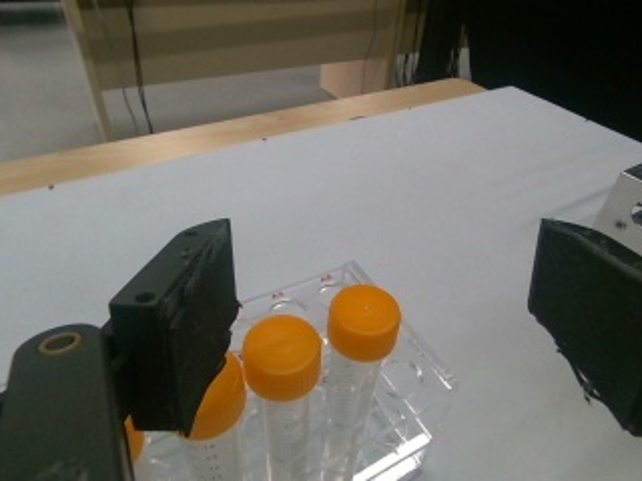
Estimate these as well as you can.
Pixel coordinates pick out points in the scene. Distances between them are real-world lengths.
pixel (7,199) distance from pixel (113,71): 48.5 inches
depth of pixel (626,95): 40.2 inches
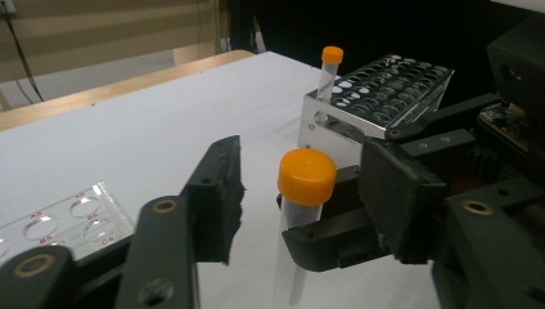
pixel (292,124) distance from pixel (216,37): 63.2 inches
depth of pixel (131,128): 14.9 inches
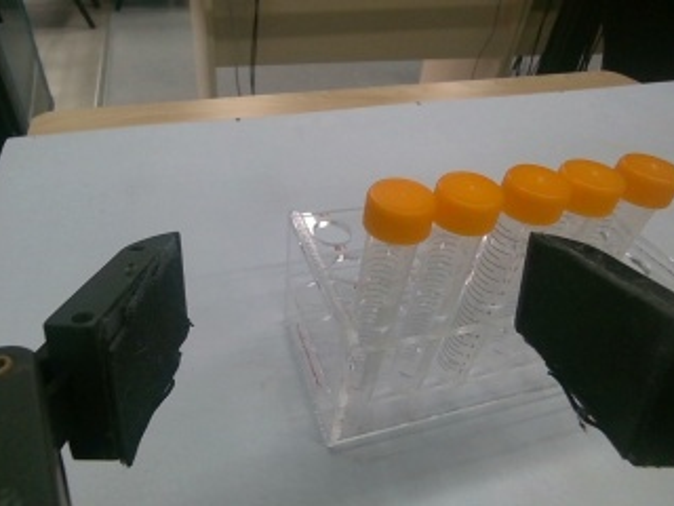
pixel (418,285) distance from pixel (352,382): 2.0 inches
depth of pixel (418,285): 6.2 inches
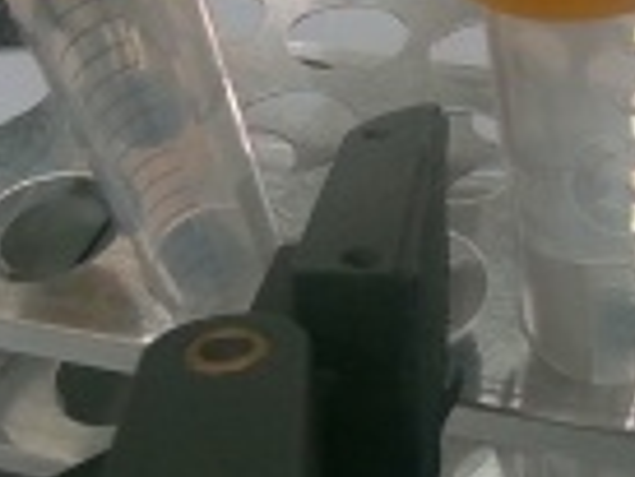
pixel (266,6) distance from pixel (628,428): 3.7 inches
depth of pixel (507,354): 4.4 inches
